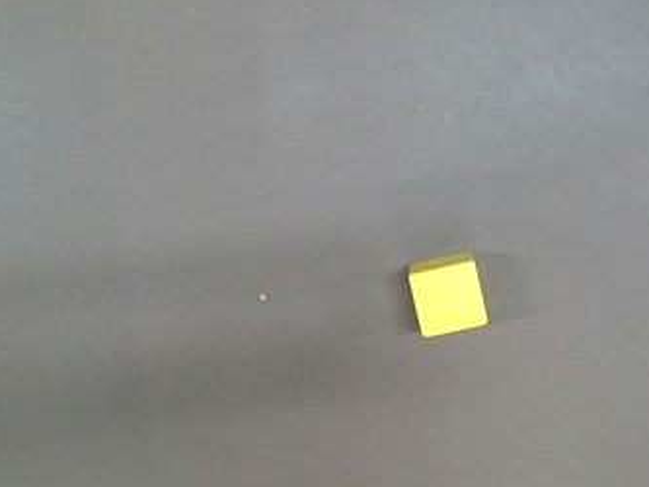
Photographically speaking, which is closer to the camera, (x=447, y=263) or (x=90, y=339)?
(x=447, y=263)

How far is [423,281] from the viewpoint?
547 mm

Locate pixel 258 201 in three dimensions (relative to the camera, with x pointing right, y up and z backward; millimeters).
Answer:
(-51, 33, -604)

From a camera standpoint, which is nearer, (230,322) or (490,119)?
(490,119)

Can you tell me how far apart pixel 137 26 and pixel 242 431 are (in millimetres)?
334

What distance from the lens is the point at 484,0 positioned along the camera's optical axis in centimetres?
55.8

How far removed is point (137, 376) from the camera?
0.639 m

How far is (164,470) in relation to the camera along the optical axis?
64.8 cm

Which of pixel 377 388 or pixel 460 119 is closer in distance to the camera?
pixel 460 119

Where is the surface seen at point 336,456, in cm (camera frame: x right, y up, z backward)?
(1.1, -17.6, -62.5)

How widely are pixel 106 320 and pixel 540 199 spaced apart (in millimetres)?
364

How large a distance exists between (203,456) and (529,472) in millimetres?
270

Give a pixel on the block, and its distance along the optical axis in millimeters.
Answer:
(449,299), 546 millimeters

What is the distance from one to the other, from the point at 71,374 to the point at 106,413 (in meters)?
0.043

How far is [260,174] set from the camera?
601mm

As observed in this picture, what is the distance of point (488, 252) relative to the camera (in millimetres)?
584

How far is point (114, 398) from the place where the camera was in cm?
64.5

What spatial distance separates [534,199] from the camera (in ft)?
1.879
